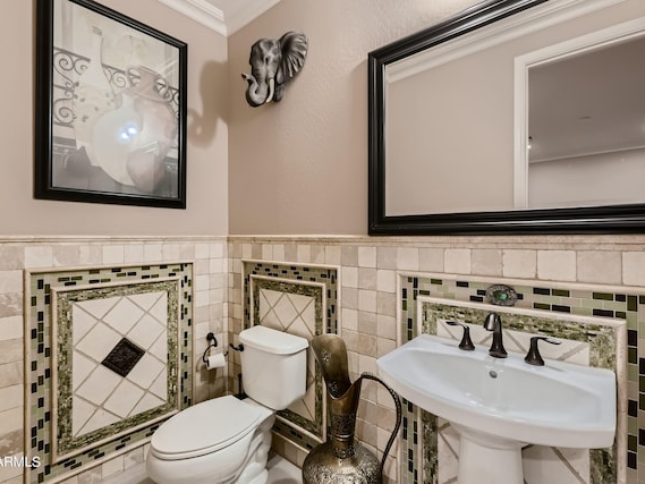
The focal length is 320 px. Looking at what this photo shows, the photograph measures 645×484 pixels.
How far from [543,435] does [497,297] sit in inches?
18.3

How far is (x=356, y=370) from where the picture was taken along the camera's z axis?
1.44m

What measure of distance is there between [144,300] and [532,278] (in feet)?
5.71

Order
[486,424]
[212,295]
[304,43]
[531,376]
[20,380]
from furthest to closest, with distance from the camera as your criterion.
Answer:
1. [212,295]
2. [304,43]
3. [20,380]
4. [531,376]
5. [486,424]

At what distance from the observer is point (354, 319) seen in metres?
1.45

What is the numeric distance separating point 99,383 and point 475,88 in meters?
2.05

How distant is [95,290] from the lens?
1532 millimetres

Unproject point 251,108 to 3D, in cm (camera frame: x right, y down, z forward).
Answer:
(-43, -80, 193)

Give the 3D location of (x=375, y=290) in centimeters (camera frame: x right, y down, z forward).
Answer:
(23, 21, 138)

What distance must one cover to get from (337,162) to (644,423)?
53.1 inches

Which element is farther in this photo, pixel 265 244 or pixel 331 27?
pixel 265 244

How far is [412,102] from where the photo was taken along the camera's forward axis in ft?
4.29

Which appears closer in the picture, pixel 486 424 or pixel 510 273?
pixel 486 424

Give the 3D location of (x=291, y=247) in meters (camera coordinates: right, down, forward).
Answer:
(-0.16, 0.03, 1.69)

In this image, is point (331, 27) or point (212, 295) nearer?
point (331, 27)

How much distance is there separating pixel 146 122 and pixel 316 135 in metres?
0.91

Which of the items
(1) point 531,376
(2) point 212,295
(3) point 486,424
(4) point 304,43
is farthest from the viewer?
(2) point 212,295

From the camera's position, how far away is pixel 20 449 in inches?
52.2

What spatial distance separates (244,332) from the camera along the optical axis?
66.7 inches

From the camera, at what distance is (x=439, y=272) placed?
1203mm

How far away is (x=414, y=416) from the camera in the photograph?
128cm

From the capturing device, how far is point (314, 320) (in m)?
1.60

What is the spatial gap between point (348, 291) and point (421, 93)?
0.88 metres
